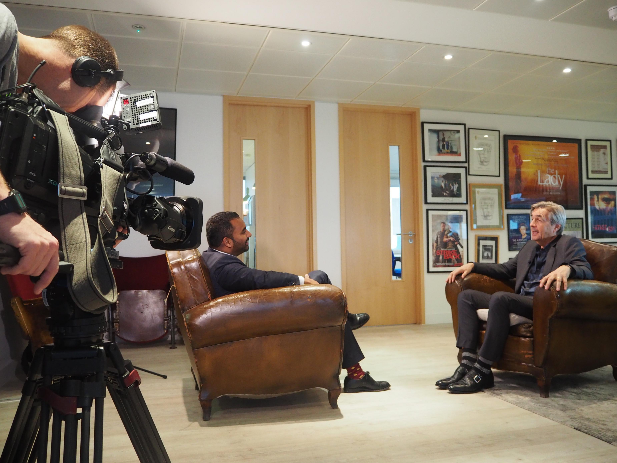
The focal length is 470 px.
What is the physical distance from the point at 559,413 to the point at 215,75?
3835 mm

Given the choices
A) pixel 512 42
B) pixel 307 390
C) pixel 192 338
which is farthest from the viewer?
pixel 512 42

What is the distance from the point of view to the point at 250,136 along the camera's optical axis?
513 centimetres

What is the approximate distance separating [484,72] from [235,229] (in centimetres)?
303

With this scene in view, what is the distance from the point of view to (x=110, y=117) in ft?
3.91

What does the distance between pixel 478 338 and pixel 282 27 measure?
2.61 m

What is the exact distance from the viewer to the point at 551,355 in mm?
2569

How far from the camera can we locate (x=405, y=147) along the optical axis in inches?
219

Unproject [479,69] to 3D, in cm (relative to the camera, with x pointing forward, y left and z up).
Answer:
(436, -161, 152)

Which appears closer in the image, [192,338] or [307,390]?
[192,338]

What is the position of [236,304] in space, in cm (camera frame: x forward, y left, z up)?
(228, 35, -36)

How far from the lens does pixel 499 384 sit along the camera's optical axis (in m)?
2.87

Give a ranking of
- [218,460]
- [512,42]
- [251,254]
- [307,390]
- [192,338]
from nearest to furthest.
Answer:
[218,460] → [192,338] → [307,390] → [512,42] → [251,254]

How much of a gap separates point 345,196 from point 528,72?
7.23 ft

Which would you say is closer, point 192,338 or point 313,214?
point 192,338

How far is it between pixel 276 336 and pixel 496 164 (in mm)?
4437

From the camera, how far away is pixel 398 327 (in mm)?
5214

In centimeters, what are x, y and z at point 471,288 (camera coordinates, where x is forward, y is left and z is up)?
(318, -112, -39)

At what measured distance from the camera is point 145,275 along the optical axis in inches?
173

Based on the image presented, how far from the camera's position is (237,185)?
16.6 feet

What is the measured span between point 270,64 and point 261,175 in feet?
4.27

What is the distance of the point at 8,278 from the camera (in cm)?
293

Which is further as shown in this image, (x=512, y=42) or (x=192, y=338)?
(x=512, y=42)
